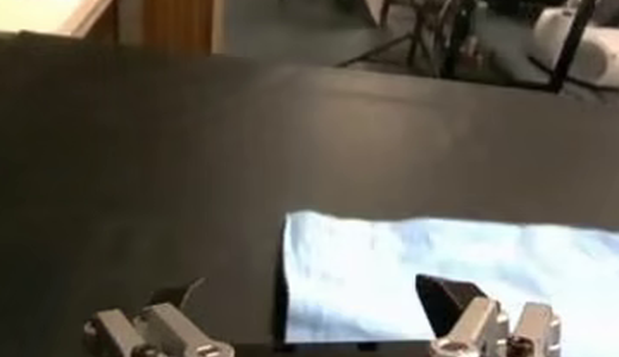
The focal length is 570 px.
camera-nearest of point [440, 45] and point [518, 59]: point [440, 45]
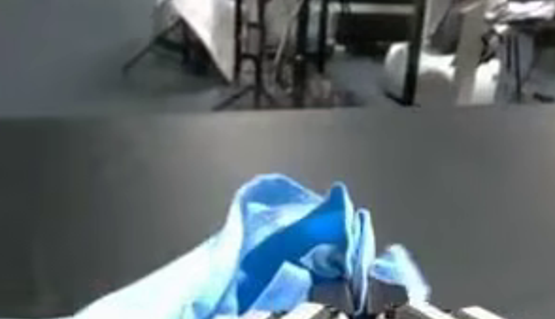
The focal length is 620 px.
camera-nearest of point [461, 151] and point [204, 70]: point [461, 151]
